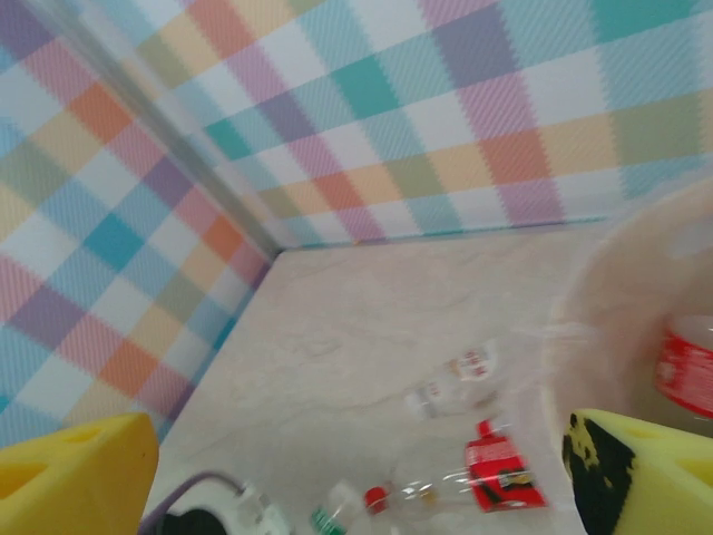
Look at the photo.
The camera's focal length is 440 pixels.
Along the approach direction, how far must the gripper still advance to reach the red label at (684,367)? Give it in centimeters. Reply in plain English.
In the gripper's forward direction, the gap from the tips to the red label at (684,367) measures 15.6 centimetres.
How far must the arm move sideways so the gripper is aligned with the red label at (684,367)? Give it in centimeters. Reply in plain English.
The lateral shift required before the jaws line up with the red label at (684,367) is 21.3 centimetres to the right.
